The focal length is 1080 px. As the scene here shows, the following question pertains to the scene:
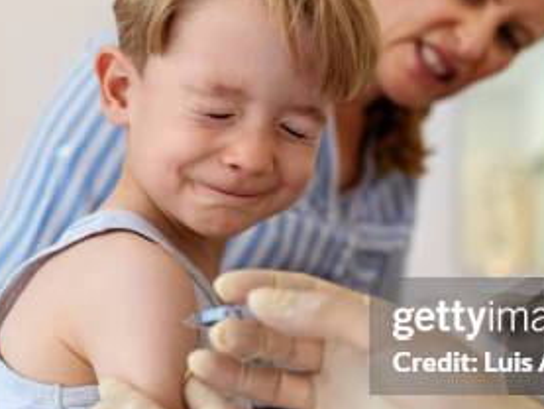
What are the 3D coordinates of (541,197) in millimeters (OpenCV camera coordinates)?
(509, -13, 2042)

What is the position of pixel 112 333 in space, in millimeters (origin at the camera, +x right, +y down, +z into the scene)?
(-76, 61, 512)

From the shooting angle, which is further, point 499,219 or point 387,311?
point 499,219

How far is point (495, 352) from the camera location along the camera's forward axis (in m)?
0.54

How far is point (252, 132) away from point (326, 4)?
0.07m

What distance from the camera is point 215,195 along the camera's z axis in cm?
53

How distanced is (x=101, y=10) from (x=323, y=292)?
31 cm

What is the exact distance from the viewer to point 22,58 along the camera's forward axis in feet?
4.37

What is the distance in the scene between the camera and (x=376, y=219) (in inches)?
36.2

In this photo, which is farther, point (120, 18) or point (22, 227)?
point (22, 227)

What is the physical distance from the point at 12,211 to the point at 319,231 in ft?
0.72

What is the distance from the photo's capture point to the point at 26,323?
0.56m

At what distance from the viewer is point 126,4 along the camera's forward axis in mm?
530

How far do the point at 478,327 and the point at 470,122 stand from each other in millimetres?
980

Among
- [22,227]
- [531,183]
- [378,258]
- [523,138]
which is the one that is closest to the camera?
[22,227]

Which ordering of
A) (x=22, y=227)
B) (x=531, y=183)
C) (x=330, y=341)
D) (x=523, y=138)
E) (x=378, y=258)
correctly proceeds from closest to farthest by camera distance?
(x=330, y=341) → (x=22, y=227) → (x=378, y=258) → (x=523, y=138) → (x=531, y=183)

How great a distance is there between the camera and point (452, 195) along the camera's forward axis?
191 centimetres

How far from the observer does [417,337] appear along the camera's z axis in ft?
1.61

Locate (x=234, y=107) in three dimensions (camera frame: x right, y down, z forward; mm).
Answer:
(-18, -46, 510)

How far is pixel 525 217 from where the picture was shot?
2132 millimetres

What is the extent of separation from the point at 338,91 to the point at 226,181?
7 centimetres

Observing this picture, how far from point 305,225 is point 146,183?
227 mm

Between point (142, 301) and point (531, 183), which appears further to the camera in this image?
point (531, 183)
